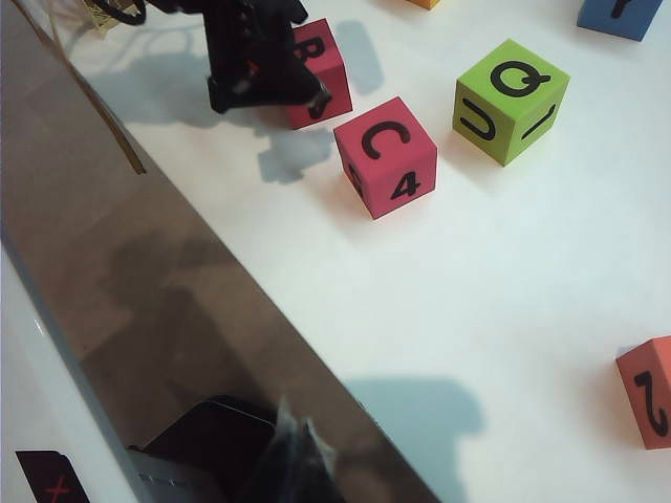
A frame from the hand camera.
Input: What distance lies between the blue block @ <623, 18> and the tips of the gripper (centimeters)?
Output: approx. 40.7 centimeters
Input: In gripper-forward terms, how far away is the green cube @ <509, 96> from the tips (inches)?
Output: approx. 10.0 inches
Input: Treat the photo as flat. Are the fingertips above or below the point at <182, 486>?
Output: above
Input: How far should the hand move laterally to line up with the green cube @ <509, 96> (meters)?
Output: 0.111 meters to the right
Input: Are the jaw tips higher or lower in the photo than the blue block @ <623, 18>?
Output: lower
